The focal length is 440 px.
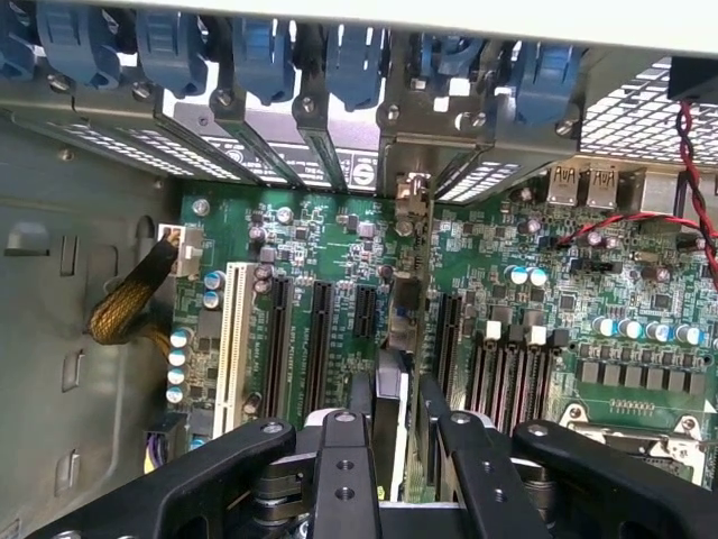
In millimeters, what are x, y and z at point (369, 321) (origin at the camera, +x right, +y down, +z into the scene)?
(5, 22, 210)

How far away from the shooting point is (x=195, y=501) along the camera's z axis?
0.273ft

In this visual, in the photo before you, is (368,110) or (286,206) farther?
(286,206)

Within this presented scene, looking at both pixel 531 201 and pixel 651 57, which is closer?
pixel 651 57

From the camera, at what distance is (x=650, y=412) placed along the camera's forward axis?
8.44 inches

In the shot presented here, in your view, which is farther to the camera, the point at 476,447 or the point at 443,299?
the point at 443,299

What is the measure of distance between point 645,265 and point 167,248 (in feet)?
0.71

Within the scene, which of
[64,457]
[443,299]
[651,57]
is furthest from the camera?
[443,299]

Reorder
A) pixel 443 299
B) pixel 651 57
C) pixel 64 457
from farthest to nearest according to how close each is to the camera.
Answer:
pixel 443 299
pixel 64 457
pixel 651 57

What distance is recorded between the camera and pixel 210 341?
218mm

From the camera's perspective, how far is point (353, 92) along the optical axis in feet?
0.32

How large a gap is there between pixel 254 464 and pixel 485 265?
0.500 ft

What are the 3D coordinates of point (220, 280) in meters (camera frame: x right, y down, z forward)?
(-0.066, 0.003, 0.212)

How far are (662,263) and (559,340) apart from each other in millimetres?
69

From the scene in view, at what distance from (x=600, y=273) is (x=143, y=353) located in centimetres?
22.2

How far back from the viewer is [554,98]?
0.304ft

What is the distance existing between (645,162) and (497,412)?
5.03 inches

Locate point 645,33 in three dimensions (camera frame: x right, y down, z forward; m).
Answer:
(0.042, -0.035, 0.063)

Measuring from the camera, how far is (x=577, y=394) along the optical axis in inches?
8.45

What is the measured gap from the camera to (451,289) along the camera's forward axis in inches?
8.47

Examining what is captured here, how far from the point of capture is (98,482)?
18.2 cm

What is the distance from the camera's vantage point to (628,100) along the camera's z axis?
121 millimetres
